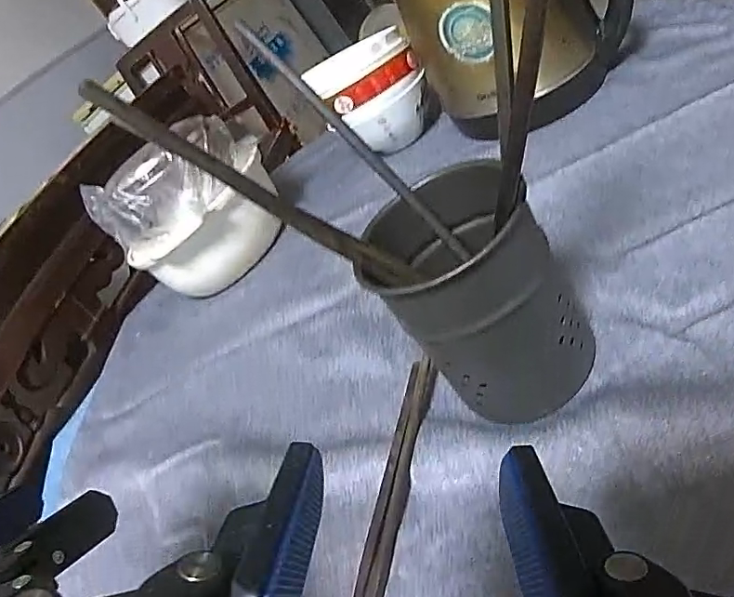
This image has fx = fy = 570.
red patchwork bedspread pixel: can't see any red patchwork bedspread
farther object (the spot at pixel (286, 106) | the spot at pixel (367, 510)): the spot at pixel (286, 106)
farthest of the spot at pixel (381, 42) and the dark utensil cup @ (489, 304): the spot at pixel (381, 42)
